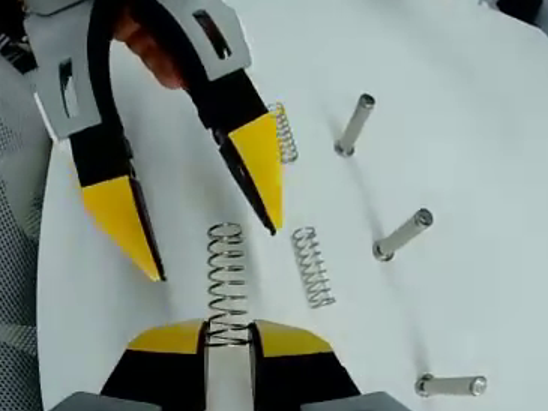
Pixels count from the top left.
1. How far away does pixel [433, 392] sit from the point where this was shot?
Around 174 mm.
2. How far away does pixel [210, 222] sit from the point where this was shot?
Around 219 mm.
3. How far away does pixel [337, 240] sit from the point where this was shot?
Around 229 mm.
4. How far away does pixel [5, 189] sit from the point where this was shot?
Around 187 mm.
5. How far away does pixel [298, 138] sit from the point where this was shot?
Around 273 mm.
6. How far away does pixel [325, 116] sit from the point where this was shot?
Around 294 mm.
